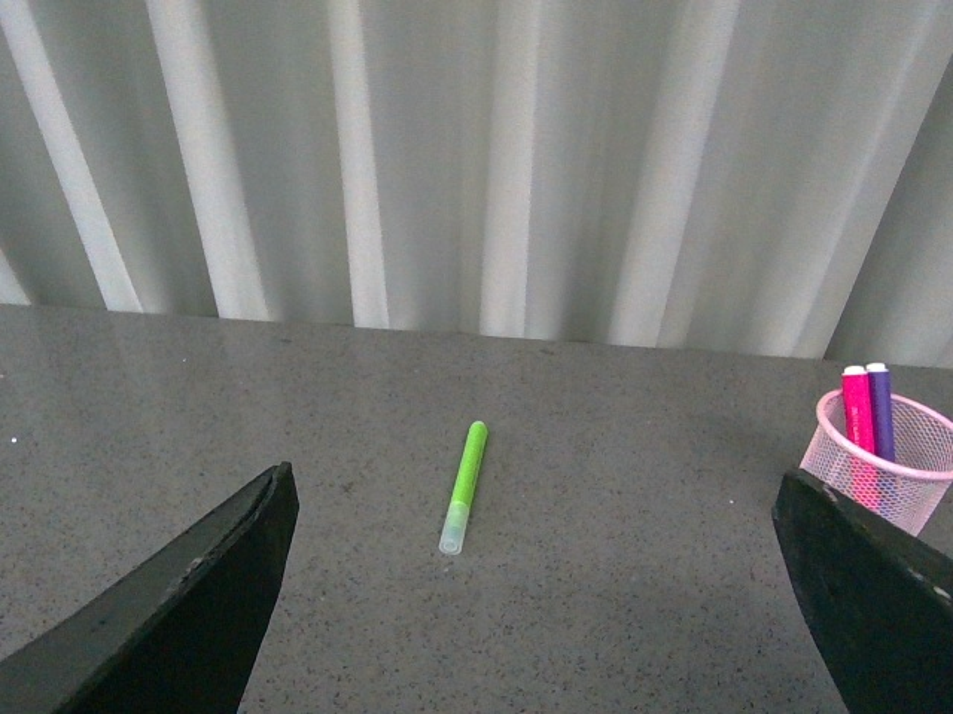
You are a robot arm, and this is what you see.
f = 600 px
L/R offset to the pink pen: right: 0.242 meters
